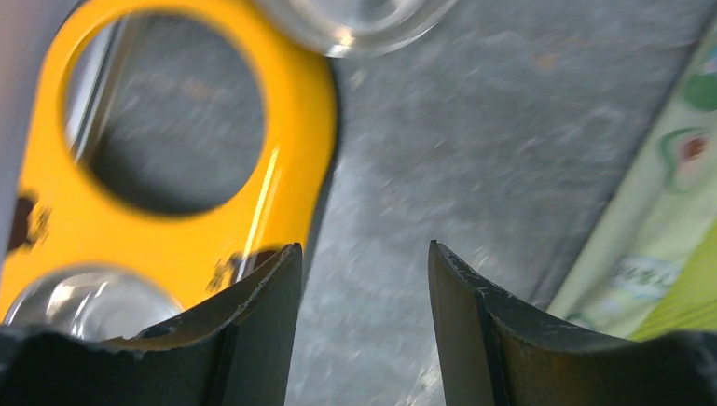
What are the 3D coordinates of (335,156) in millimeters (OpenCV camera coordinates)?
(-16, -33, 287)

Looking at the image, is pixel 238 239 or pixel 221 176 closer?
pixel 238 239

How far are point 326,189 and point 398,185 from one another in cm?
5.1

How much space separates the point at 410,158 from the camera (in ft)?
0.93

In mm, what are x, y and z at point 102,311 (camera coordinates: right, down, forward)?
(-170, 72, 270)

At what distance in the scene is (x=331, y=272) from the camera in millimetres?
299

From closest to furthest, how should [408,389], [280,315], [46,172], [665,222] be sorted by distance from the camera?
[280,315]
[665,222]
[46,172]
[408,389]

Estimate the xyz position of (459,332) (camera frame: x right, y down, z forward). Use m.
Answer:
(0.025, 0.032, 0.100)

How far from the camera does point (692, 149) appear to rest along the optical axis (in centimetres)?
24.0

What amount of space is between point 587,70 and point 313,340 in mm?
276

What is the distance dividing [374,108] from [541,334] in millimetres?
231

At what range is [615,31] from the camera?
264 mm

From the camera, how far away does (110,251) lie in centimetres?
26.0

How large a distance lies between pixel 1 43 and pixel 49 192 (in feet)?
0.33

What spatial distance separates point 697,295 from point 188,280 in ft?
1.11

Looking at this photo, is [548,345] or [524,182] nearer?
[548,345]

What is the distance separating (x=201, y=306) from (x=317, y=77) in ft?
0.66

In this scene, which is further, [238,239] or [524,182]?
[524,182]

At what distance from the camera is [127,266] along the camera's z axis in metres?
0.26

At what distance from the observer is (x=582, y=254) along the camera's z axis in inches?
11.26

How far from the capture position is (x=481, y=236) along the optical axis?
289 mm

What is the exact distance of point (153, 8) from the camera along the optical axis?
24.3 cm

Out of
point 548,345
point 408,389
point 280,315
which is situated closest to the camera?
point 548,345
